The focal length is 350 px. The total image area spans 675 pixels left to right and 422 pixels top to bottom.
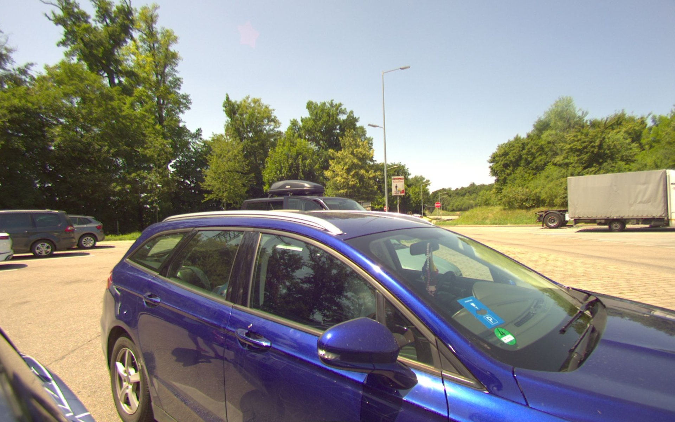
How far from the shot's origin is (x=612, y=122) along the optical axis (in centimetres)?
4099

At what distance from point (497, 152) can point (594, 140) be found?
1385 centimetres

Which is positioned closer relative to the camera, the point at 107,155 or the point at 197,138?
the point at 107,155

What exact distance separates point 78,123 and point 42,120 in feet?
10.8

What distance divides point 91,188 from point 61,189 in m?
1.67

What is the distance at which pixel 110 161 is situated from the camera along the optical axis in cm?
2808

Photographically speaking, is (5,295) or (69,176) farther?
(69,176)

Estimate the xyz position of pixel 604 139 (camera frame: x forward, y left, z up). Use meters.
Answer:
(34.86, -27.06, 6.76)

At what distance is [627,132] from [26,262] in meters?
51.7

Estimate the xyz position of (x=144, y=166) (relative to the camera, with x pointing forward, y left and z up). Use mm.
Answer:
(27555, 14773, 3336)

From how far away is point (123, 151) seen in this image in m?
25.6

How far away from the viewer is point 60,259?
12574mm

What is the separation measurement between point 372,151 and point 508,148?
105ft

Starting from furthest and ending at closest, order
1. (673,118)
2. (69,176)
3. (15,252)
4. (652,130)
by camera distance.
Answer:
1. (652,130)
2. (673,118)
3. (69,176)
4. (15,252)

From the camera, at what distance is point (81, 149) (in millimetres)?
24180

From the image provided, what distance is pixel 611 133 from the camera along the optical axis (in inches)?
1432

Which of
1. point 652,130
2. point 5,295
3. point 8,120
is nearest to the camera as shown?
point 5,295

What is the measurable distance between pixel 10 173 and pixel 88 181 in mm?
4178

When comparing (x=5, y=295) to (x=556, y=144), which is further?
(x=556, y=144)

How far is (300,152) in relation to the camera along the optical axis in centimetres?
3605

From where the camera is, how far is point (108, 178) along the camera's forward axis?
2477cm

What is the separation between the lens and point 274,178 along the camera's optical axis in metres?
34.9

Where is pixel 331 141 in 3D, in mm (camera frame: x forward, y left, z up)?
(71645, 216, 13581)
